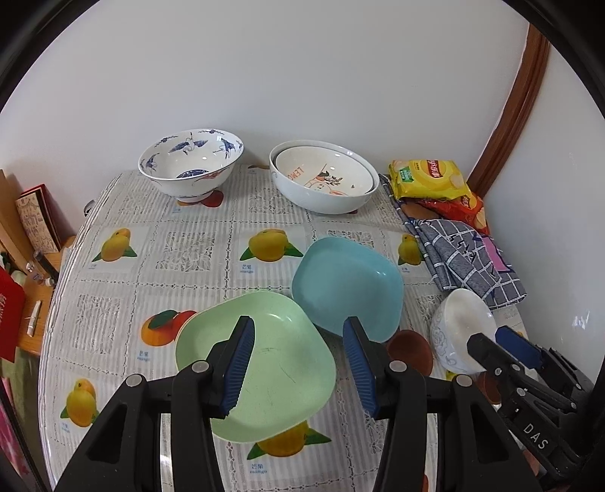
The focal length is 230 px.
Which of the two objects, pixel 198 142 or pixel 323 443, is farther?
pixel 198 142

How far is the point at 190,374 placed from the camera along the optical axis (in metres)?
0.07

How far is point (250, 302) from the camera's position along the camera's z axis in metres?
0.25

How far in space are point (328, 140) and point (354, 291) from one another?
33.7cm

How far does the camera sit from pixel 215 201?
0.37m

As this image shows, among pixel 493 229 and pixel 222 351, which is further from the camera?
pixel 493 229

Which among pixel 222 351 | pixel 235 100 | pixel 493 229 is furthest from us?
pixel 493 229

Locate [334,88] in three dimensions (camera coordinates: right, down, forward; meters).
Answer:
(0.070, -0.343, 0.359)

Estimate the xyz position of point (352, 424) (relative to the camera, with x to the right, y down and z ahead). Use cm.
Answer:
(5.9, 17.6, 20.6)

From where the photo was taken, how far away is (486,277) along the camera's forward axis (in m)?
0.34

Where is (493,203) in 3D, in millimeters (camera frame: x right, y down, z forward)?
(598, -183, 509)

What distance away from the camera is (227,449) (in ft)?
0.56

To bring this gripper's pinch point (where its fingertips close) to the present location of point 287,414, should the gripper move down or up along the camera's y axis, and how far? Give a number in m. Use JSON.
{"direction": "down", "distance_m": 0.114}

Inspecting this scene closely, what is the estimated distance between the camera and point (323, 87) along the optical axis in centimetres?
35.6

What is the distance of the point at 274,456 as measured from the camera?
6.83 inches

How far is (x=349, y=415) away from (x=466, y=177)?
0.73 m

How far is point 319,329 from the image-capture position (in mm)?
255

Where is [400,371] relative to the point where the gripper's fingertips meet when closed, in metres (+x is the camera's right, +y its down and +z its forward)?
(0.035, 0.003, -0.061)

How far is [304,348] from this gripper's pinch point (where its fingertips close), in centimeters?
11.7

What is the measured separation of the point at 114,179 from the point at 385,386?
582 mm

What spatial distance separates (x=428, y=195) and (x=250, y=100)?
40.9 cm

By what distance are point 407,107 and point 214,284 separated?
0.52 metres

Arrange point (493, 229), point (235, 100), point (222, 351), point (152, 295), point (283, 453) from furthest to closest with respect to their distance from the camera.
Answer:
1. point (493, 229)
2. point (235, 100)
3. point (152, 295)
4. point (283, 453)
5. point (222, 351)

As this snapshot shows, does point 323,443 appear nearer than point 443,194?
Yes

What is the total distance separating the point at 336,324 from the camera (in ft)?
0.90

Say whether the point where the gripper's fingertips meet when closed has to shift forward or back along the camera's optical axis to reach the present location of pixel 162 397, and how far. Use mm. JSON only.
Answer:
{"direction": "back", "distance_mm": 72}

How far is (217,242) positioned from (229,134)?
8.42 inches
